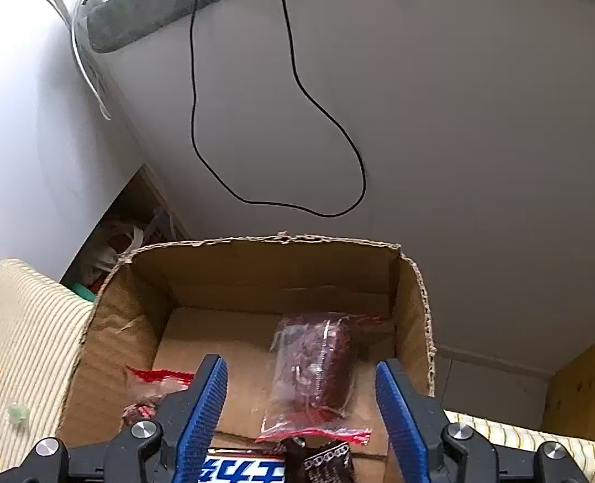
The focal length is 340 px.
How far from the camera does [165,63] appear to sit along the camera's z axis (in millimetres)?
391

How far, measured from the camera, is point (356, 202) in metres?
0.488

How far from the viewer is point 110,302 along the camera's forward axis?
0.180m

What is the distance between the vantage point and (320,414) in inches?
5.52

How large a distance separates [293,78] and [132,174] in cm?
40.0

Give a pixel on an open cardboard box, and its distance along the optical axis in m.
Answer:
(412, 283), 0.143 m

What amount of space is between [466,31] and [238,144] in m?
0.332

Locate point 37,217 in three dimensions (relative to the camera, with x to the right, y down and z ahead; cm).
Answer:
(-41.1, -5.0, 42.6)

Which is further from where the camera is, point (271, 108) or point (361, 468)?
point (271, 108)

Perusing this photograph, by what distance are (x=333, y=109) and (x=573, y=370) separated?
0.744 meters

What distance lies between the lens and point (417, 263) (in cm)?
53.9

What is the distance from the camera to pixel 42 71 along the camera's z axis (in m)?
0.367

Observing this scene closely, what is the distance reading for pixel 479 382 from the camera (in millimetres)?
698

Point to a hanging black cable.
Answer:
(301, 88)

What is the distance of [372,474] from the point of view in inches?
5.52

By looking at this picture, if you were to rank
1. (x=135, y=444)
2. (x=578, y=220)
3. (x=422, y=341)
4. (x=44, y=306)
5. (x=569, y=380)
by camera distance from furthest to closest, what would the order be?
1. (x=569, y=380)
2. (x=578, y=220)
3. (x=44, y=306)
4. (x=422, y=341)
5. (x=135, y=444)

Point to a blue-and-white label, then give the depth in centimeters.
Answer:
(241, 473), 13.4 centimeters

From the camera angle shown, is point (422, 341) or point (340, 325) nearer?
point (422, 341)

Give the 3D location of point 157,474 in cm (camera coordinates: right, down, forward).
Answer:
(-3.2, 5.1, 5.9)

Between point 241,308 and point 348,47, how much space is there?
0.895 feet
